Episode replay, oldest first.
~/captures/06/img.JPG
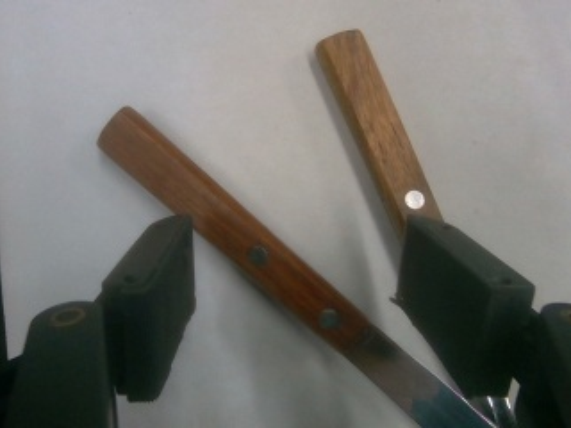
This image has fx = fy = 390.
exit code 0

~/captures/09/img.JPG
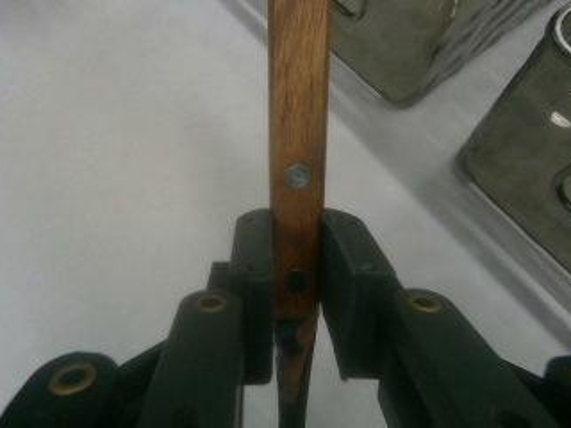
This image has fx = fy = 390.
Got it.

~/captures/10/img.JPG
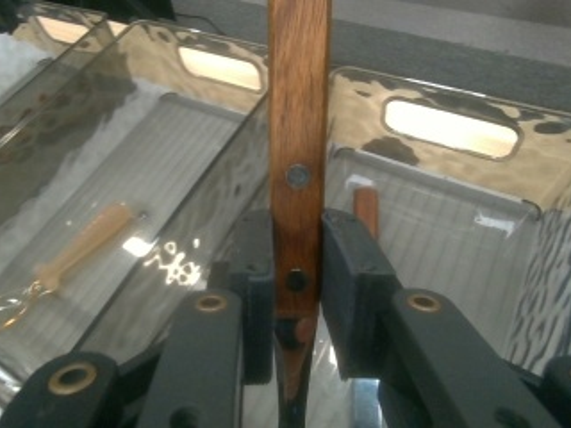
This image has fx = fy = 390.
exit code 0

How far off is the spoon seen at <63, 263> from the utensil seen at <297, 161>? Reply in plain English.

Somewhere around 25 centimeters.

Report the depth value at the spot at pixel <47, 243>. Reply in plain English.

The depth is 29 centimeters.

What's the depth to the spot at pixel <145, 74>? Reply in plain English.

It's about 36 centimeters away.

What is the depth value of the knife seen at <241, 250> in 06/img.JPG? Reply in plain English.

It's roughly 11 centimeters from the lens.

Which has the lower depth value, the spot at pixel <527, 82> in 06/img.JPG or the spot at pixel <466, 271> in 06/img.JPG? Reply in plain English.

The spot at pixel <466, 271> in 06/img.JPG is closer.

